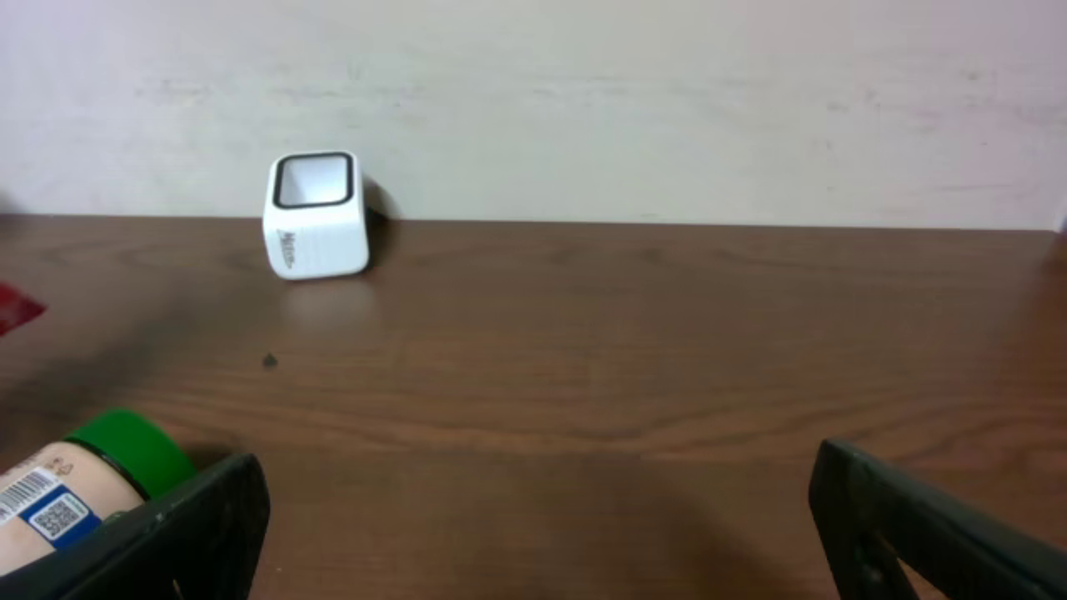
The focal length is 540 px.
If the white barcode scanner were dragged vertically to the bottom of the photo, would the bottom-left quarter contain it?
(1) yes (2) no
(1) yes
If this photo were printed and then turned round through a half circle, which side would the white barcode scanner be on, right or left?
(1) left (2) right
(2) right
